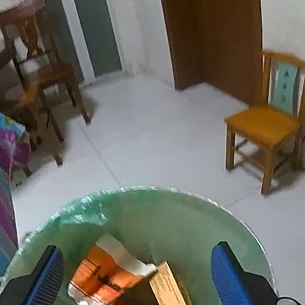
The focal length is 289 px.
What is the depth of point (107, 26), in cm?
216.7
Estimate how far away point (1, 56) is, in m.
1.173
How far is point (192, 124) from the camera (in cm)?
166.1
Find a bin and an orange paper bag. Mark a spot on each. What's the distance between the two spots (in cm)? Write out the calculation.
Bin: at (61, 220), depth ≈ 29.4 cm
Orange paper bag: at (111, 269), depth ≈ 31.0 cm
Offset across the image ≈ 7.6 cm
Depth offset = 31.0 - 29.4 = 1.6 cm
Straight-line distance = sqrt(offset across the image^2 + depth offset^2) = sqrt(7.6^2 + 1.6^2) = 7.8 cm
